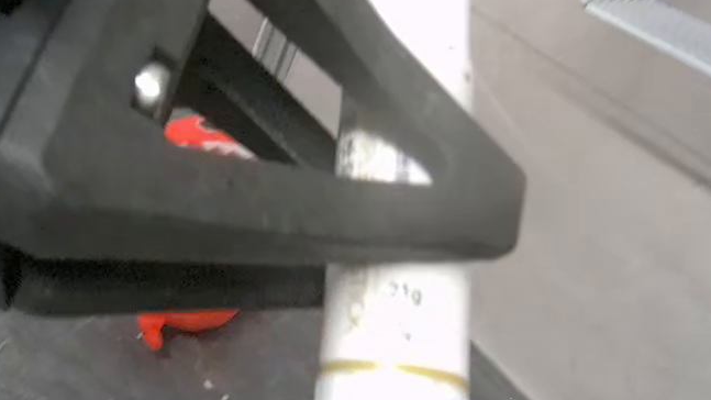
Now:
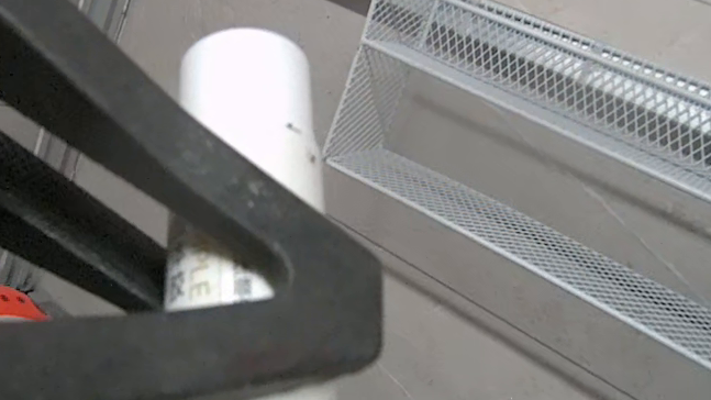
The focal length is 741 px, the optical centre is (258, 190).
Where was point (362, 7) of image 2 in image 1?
out of view
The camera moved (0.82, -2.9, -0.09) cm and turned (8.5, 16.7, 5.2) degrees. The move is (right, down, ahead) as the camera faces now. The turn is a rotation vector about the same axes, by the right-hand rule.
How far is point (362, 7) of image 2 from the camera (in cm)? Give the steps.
In image 1: out of view, so can't triangulate
Depth by eye ≈ 65.0 cm
